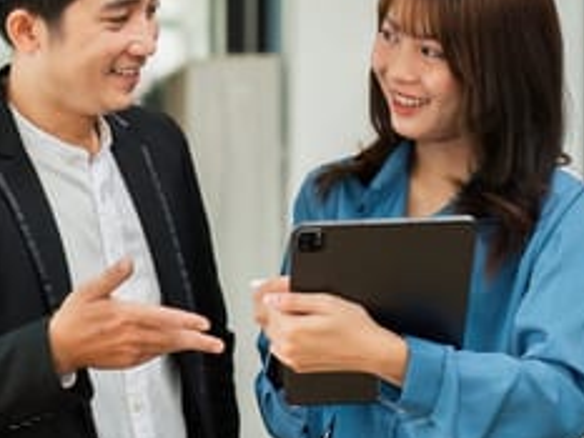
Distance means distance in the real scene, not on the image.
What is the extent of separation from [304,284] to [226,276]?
13.9ft

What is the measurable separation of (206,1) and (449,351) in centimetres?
577

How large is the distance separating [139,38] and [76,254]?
226 mm

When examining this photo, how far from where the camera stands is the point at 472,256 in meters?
1.79

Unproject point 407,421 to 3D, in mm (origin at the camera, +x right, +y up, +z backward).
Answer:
(108, -189, -1813)

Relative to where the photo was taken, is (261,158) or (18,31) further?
(261,158)

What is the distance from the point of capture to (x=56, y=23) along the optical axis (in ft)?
6.27

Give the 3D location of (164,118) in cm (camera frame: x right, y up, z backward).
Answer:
(-14, 11, -216)

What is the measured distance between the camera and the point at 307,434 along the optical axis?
204 cm

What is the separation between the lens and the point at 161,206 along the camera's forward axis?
205cm

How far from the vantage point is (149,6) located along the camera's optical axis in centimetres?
194

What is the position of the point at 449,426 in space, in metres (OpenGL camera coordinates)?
(0.14, -0.19, -1.76)

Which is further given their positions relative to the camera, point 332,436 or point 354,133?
point 354,133

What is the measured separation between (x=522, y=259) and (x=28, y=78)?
53cm

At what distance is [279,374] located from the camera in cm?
204

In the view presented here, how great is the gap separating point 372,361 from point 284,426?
283mm

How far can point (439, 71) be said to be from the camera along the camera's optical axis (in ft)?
6.20

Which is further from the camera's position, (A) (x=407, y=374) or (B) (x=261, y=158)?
(B) (x=261, y=158)

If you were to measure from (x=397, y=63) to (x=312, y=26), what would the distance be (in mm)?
3539

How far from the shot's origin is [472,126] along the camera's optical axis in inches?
75.4

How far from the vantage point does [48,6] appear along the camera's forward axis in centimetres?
191
